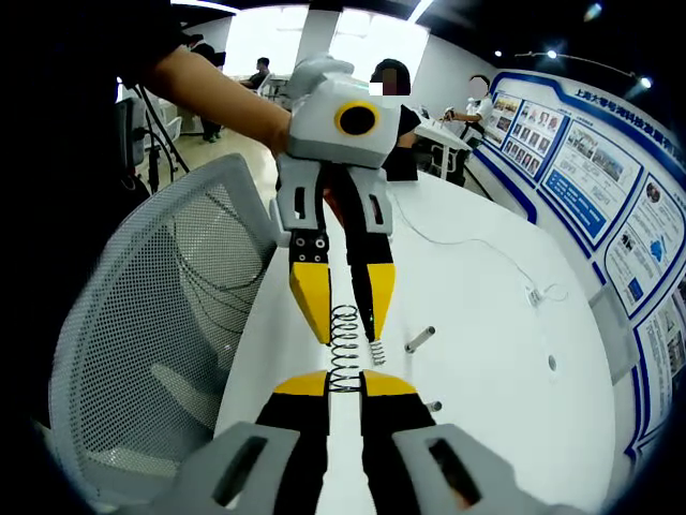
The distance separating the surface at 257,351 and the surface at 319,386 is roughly 18.7 centimeters.
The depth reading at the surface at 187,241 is 21.8 centimeters.
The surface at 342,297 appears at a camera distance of 32.0 centimeters.
